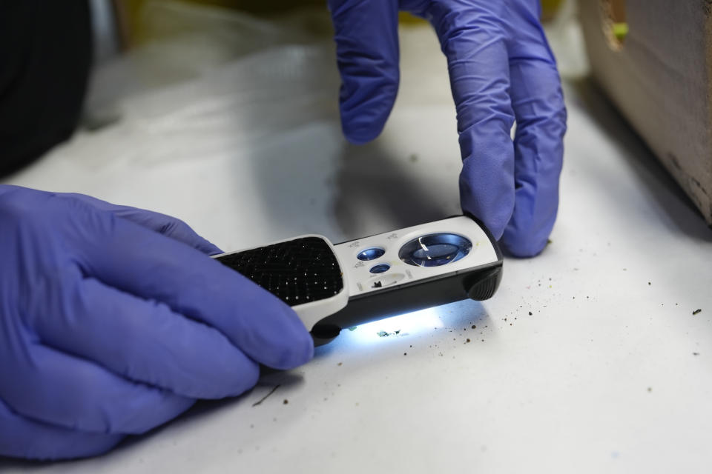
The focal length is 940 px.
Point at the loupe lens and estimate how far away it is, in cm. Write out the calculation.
Location: (434, 249)
Endpoints: (398, 255), (472, 244)
Span in the image = sqrt((472 - 398)^2 + (255 - 244)^2) = 75 px
Physical span ≈ 2.1 cm
Distance = focal length * physical span / span in the image = 940 * 2.1 / 75 = 26.3 cm
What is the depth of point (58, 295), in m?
0.229
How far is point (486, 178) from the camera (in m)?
0.275
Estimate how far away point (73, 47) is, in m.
0.393
